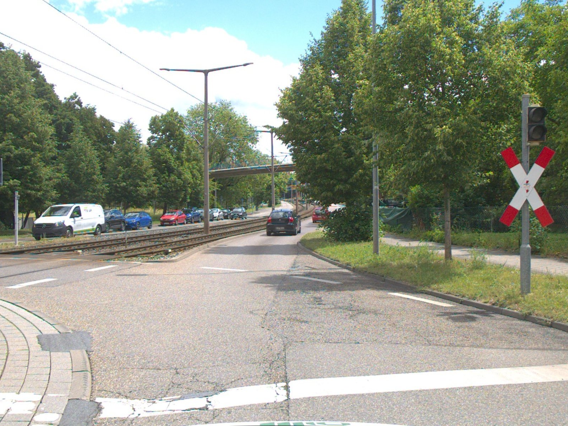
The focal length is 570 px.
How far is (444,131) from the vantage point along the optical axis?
1210 cm

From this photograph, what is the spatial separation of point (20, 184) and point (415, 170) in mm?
28262

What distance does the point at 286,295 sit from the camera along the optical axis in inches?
404

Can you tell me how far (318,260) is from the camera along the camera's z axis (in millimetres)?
17444

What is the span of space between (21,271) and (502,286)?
424 inches

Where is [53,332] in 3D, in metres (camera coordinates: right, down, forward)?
(-2.81, 1.38, 6.93)

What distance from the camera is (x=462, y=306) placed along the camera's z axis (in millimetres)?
9321

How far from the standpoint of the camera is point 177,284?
1158 centimetres

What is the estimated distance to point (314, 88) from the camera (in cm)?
2141

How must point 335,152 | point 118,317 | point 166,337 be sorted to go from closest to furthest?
point 166,337
point 118,317
point 335,152

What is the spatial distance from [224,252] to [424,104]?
891 centimetres

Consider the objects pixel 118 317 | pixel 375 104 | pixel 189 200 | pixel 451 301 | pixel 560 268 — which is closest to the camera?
pixel 118 317

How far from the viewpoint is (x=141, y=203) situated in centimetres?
5599

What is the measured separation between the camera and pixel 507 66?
1237cm

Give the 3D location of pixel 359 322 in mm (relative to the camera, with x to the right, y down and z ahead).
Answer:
(1026, 1432, 7859)

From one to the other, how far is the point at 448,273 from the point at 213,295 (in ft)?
15.9

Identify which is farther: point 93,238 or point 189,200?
point 189,200

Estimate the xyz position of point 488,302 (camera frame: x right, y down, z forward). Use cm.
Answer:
(330, 139, 932)

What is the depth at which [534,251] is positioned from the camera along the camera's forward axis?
15653 millimetres

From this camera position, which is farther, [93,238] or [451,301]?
[93,238]

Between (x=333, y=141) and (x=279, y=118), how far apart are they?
10.4 ft

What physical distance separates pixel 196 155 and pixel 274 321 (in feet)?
232
